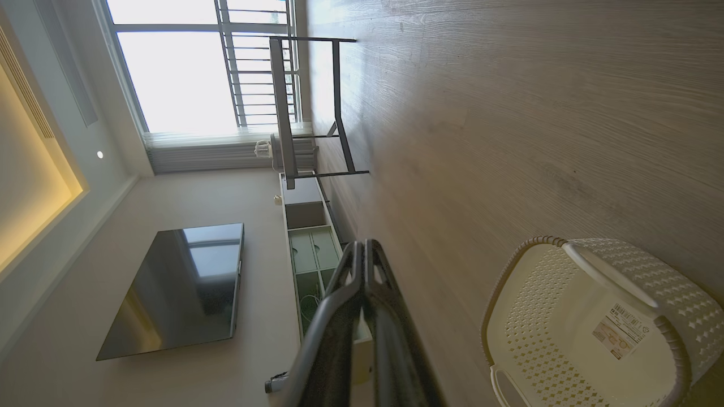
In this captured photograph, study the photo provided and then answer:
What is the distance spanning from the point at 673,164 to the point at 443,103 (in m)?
0.554

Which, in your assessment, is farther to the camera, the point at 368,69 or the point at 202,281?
the point at 202,281

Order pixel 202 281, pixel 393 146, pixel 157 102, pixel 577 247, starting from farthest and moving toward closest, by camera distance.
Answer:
pixel 157 102
pixel 202 281
pixel 393 146
pixel 577 247

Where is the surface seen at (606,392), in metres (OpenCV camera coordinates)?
(0.388, 0.300, 0.420)

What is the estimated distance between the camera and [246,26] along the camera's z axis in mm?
3173

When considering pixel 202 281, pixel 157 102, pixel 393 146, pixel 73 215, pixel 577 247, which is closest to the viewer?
pixel 577 247

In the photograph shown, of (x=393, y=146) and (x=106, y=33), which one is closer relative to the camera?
(x=393, y=146)

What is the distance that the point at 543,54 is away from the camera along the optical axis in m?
0.488

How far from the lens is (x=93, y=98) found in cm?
281.3

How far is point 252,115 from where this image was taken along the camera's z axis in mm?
3663

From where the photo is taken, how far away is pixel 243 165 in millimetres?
3651

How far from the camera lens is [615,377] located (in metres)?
0.410

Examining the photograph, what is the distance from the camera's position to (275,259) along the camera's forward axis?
2276 mm

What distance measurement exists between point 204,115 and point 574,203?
4.013m

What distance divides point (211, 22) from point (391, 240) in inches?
131.01

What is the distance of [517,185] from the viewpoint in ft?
1.898

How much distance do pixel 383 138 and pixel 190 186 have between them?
2826 millimetres

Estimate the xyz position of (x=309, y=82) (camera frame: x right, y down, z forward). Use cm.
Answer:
(-62.2, -145.3, 337.7)

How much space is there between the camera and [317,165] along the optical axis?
3500mm

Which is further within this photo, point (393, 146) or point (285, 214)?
point (285, 214)

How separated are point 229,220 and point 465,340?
8.063 feet

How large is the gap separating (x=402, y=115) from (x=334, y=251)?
1.093m

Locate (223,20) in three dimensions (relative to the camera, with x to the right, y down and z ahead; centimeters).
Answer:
(-153.9, -204.3, 307.3)
